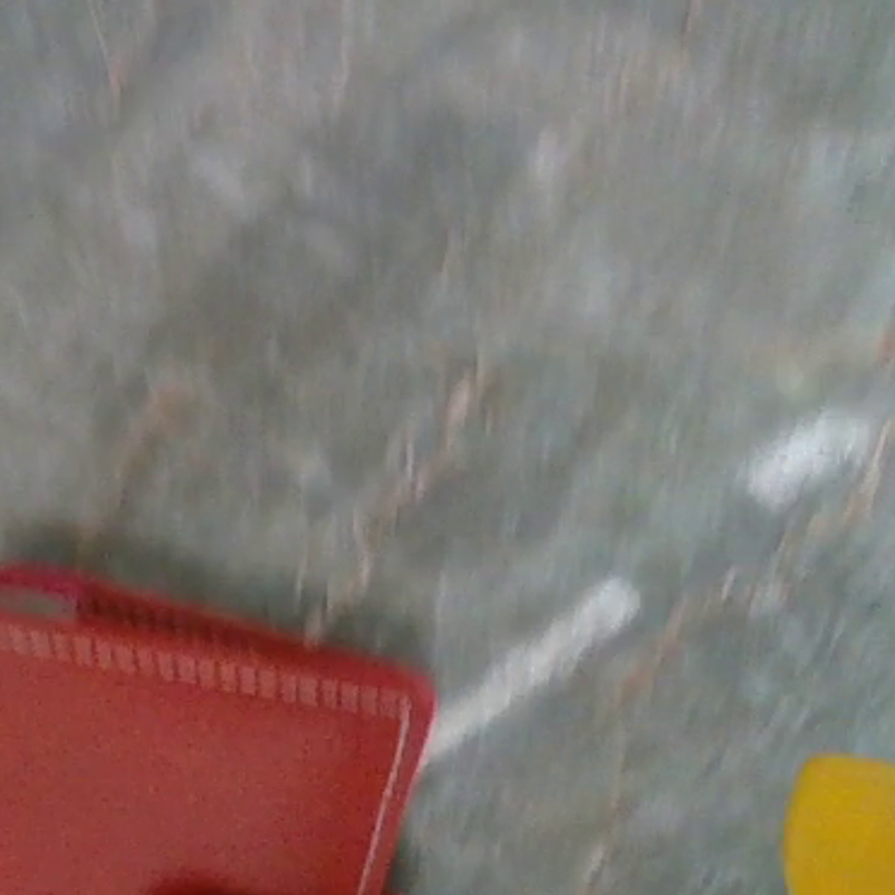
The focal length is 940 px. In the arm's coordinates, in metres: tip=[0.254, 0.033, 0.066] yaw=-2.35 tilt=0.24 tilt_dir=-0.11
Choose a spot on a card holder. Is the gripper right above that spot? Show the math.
Card holder: at (167, 785)
Going straight down, the gripper lands at: (368, 581)
Gap right in the image ≈ -0.028 m
Gap up in the image ≈ -0.028 m
Image right, in the arm's axes = (cos(yaw), sin(yaw)) = (cos(-2.35), sin(-2.35)) = (-0.703, -0.711)
Image up, in the arm's axes = (-sin(yaw), cos(yaw)) = (0.711, -0.703)
Move = gap right · image right + gap up · image up = -0.028 · (-0.703, -0.711) + (-0.028) · (0.711, -0.703) = (0.000, 0.040) m
New position = tip + move = (0.254, 0.033) + (0.000, 0.040) = (0.254, 0.073) m
Distance to move = √(0.000² + 0.040²) = 0.040 m
Lined up (within 0.02 m)? 0.040 ≥ 0.02, so no
